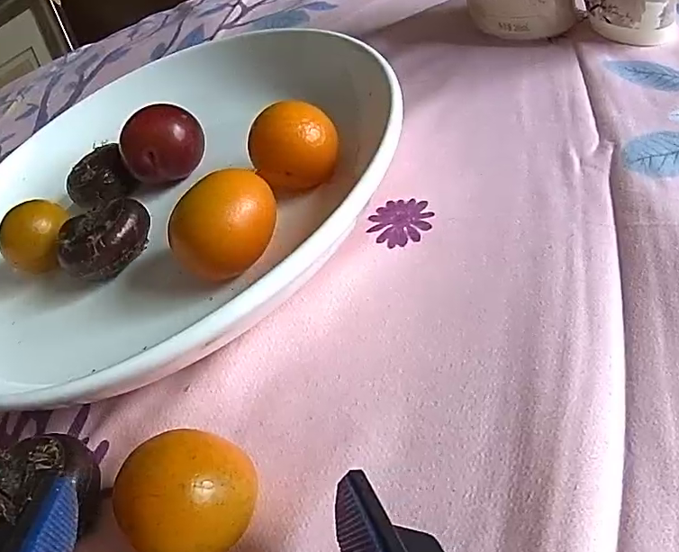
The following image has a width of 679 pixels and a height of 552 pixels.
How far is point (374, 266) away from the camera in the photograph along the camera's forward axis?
196 millimetres

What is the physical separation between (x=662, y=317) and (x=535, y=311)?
41mm

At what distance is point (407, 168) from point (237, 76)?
0.444 ft

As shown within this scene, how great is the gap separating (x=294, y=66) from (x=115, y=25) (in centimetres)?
99.8

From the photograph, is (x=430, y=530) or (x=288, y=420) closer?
(x=430, y=530)

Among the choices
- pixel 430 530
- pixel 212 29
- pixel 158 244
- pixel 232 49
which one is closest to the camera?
pixel 430 530

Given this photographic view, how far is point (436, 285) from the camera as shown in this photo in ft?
0.599

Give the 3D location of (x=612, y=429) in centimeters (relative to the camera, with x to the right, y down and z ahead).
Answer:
(7.4, 3.7, 13.1)

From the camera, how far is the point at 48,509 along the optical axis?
0.285 ft

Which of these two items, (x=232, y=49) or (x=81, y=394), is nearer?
(x=81, y=394)

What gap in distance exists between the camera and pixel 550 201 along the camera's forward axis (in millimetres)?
193

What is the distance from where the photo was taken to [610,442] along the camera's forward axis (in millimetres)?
128

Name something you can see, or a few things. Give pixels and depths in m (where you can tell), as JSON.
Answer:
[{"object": "plate", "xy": [23, 377]}, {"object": "orange", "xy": [185, 494], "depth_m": 0.120}]

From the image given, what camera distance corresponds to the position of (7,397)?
14.8cm

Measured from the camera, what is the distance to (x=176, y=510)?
118mm

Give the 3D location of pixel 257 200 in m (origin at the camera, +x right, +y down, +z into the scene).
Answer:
(-0.027, -0.026, 0.185)

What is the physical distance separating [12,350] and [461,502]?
19.1 cm

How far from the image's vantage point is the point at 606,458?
0.413 feet
